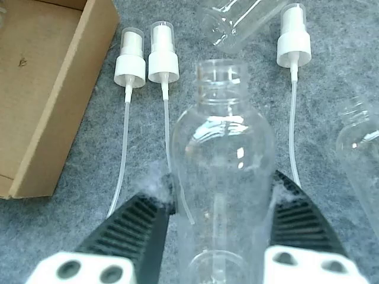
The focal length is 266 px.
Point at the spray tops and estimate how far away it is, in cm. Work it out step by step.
Pixel: (162, 53)
Endpoints: (161, 20), (164, 82)
Size in pixels = sqrt((164 - 161)^2 + (82 - 20)^2) = 62 px
Actual size ≈ 4.6 cm
Depth = focal length * actual size / size in pixels = 266 * 4.6 / 62 = 19.7 cm
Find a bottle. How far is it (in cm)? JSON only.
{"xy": [224, 177], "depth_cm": 10.9}
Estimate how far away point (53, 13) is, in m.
0.23
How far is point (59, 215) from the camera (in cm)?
19.6
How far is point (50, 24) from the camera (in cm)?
22.4
